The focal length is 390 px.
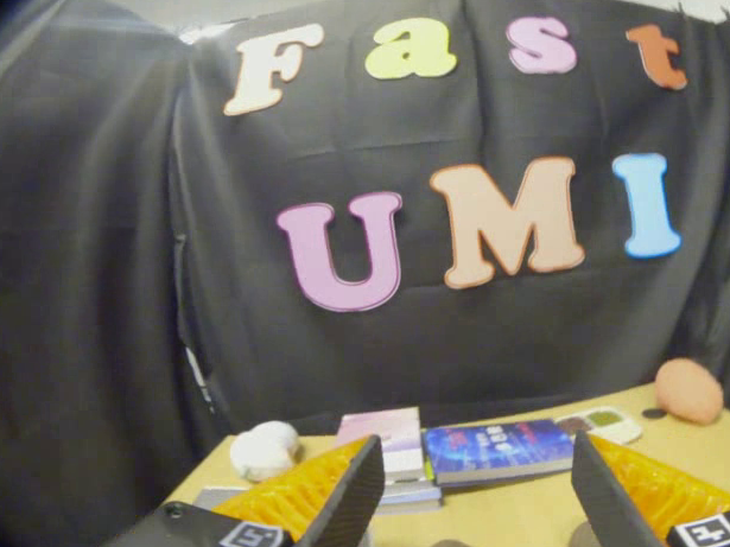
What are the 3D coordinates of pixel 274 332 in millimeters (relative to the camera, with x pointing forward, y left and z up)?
(1002, 245, -171)

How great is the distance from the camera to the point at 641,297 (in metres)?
0.809

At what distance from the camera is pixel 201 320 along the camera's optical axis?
1032 millimetres

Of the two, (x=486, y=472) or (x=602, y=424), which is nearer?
(x=486, y=472)

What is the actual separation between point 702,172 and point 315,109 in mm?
1069

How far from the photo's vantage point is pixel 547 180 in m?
0.839

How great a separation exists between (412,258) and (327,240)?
0.217m

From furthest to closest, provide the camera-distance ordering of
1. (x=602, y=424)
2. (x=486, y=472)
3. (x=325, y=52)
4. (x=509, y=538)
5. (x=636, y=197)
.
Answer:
1. (x=325, y=52)
2. (x=636, y=197)
3. (x=602, y=424)
4. (x=486, y=472)
5. (x=509, y=538)

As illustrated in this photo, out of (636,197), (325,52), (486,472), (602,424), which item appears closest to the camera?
(486,472)

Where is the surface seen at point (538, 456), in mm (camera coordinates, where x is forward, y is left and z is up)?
(522, -261, -346)

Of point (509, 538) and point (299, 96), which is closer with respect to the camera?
point (509, 538)

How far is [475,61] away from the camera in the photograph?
0.850 metres

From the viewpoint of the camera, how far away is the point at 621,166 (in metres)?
0.796

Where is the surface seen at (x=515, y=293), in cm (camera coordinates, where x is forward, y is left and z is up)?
(87.4, -35.5, -5.4)

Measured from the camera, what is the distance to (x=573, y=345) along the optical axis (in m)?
0.853

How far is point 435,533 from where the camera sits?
0.438 metres

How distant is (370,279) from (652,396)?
76.0cm

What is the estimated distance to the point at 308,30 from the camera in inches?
36.98

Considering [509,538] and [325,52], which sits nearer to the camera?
[509,538]

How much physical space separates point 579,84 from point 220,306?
1.170 meters

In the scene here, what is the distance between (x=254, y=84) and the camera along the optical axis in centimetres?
97.7

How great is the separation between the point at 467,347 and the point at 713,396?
23.00 inches

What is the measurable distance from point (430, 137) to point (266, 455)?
34.06 inches
